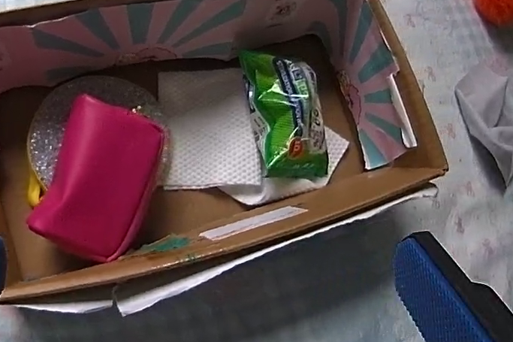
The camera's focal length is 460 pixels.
**Question:** After a left-right flip of the image, is the pink pouch at (101, 180) to the right or left of the green wipes pack at (285, 116)?
**Answer:** right

**Question:** Was the camera aimed too far left to have the pink pouch at (101, 180) centred?
**Answer:** no

**Question:** A puck slides from the cardboard box at (390, 191) horizontally toward the left border of the image. Will it go over the image's central vertical line?
**Answer:** yes

